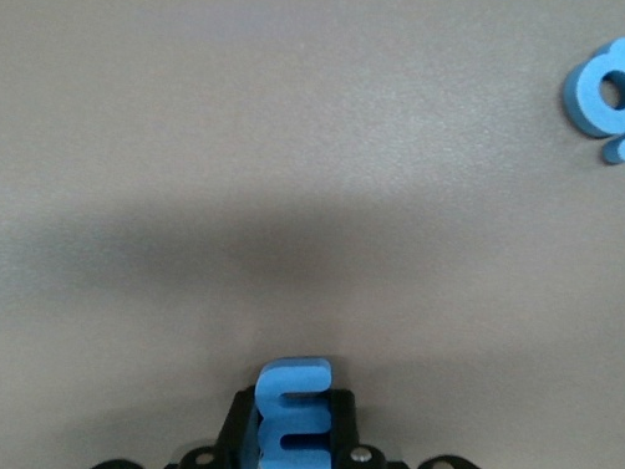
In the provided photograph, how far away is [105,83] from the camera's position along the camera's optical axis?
0.489 ft

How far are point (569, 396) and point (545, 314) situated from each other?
2.9cm

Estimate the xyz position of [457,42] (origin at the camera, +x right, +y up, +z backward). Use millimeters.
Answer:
(43, 57, -143)

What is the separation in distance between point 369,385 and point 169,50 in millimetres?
121

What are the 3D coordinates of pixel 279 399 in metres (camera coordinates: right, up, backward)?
(-0.010, -0.050, -0.143)

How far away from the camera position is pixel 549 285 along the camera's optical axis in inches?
5.85

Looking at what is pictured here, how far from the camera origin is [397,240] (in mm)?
150

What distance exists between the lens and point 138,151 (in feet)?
0.494

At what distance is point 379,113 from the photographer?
0.146m

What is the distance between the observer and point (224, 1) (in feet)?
0.477

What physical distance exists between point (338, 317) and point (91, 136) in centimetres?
9.5

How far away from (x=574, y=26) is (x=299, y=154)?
0.091 m

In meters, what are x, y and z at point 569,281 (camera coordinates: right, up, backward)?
(0.081, -0.015, -0.148)

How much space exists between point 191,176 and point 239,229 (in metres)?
0.022

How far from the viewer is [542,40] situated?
0.466 feet

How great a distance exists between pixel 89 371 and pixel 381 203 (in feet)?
0.359

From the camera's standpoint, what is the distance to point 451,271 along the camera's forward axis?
15.0cm

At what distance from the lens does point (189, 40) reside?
147mm
